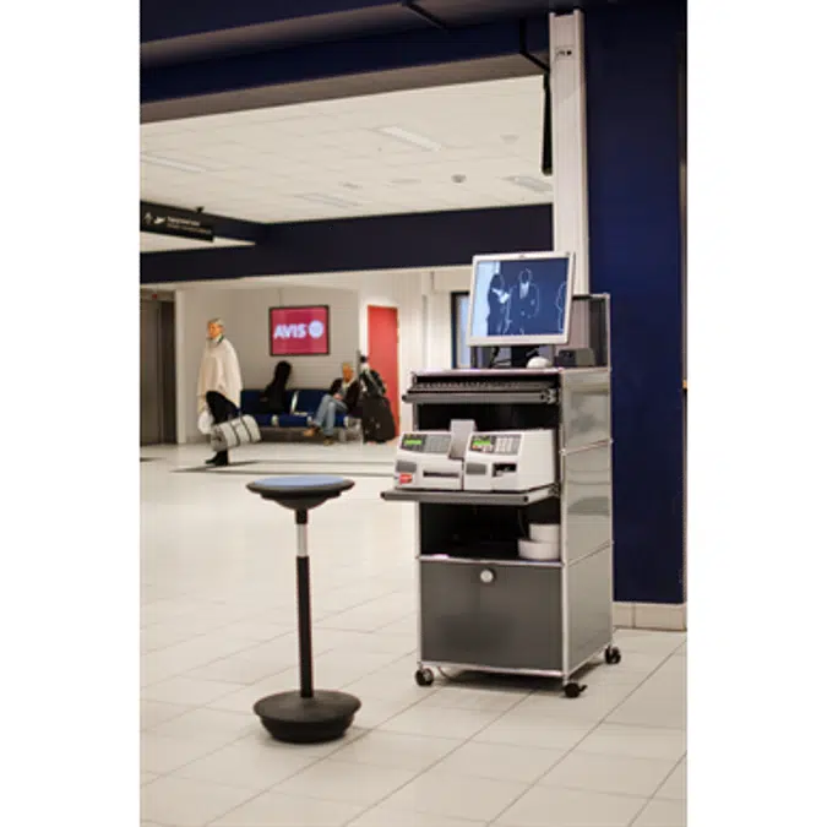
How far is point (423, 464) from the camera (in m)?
4.37
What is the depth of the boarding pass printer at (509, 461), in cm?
420.3
